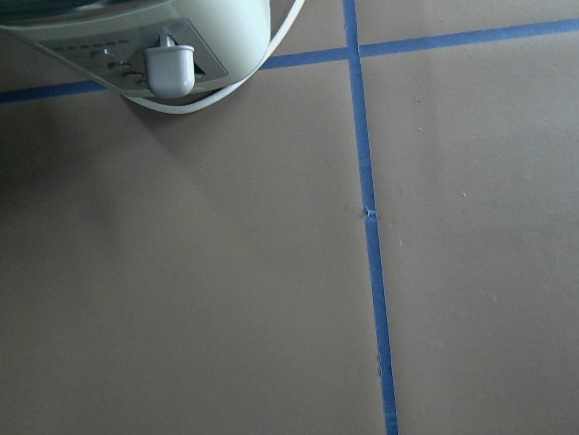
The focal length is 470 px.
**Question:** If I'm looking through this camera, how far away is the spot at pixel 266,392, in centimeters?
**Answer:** 39.4 cm

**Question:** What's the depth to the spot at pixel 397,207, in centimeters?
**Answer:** 38.3 cm

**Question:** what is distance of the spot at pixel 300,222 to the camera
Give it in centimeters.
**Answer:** 39.0 cm

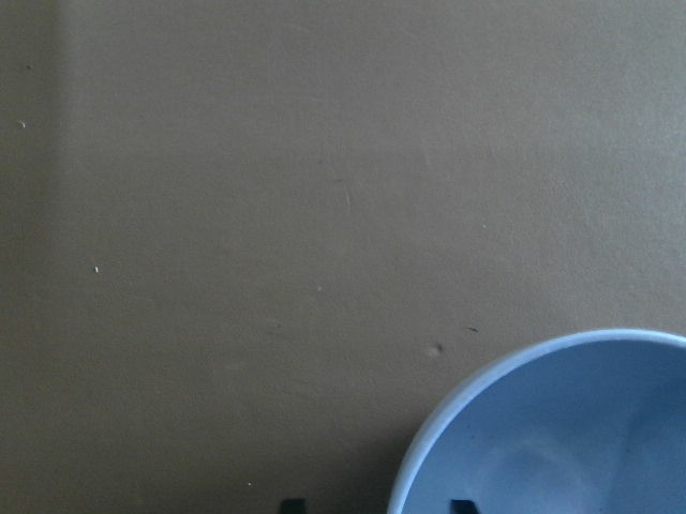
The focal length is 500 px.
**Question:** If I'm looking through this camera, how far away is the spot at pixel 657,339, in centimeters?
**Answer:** 17.9 cm

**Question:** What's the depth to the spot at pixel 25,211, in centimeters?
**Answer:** 19.1 cm

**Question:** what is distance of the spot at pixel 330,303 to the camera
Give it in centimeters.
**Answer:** 19.3 cm

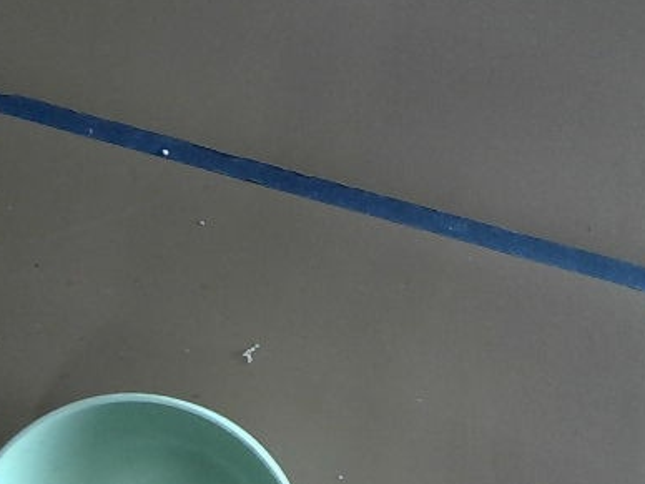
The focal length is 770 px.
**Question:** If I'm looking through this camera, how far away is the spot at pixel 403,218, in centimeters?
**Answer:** 32.9 cm

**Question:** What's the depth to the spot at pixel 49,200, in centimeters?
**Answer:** 34.4 cm

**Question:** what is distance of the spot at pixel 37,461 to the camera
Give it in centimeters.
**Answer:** 29.6 cm

